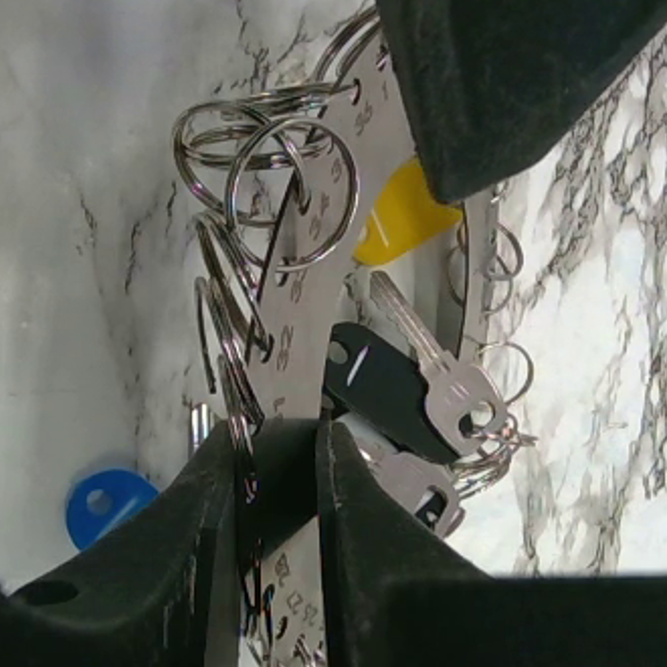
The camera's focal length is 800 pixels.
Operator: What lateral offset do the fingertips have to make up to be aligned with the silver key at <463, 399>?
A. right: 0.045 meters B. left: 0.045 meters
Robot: A. right: 0.045 meters
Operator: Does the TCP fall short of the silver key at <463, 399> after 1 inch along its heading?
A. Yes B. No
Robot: A. Yes
